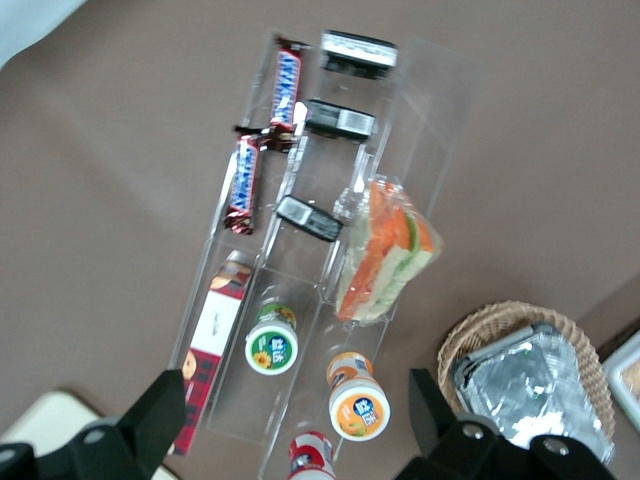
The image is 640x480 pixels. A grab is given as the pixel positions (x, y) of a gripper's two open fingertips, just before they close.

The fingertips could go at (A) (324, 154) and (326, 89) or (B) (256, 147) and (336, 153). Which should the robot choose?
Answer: A

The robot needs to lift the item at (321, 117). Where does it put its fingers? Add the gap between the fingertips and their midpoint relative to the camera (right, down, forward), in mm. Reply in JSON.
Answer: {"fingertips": [[331, 148], [342, 101]], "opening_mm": 53, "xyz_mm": [14, -129, 430]}

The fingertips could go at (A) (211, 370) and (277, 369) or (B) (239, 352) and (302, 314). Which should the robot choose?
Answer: B

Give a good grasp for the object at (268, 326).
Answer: [[239, 332], [306, 344]]

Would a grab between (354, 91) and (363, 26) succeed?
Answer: Yes

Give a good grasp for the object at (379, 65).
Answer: [[348, 87], [360, 29]]

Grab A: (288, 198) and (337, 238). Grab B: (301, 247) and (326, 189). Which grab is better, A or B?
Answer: B

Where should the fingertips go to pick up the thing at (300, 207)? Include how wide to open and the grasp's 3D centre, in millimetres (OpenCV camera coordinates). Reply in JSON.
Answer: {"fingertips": [[299, 236], [319, 196]], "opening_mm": 51, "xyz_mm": [-17, -27, 442]}

